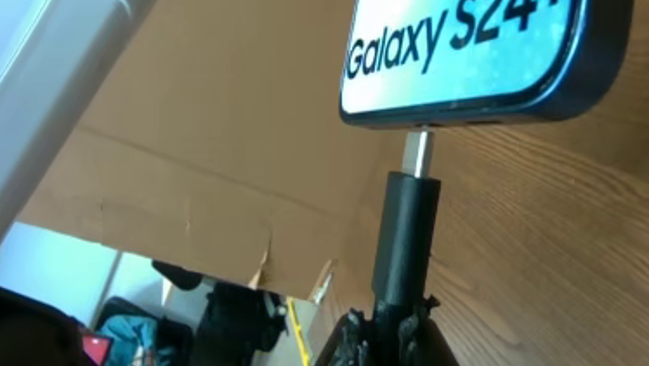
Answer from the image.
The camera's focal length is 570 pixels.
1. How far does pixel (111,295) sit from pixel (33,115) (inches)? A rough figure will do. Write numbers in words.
One hundred thirty-nine inches.
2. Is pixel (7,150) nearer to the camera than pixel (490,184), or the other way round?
Pixel (7,150).
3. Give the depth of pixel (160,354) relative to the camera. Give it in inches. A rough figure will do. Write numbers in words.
One hundred twenty-nine inches.
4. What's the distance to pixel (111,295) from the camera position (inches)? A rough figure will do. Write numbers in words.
One hundred thirty-eight inches.
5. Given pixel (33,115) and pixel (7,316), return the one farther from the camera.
Pixel (7,316).
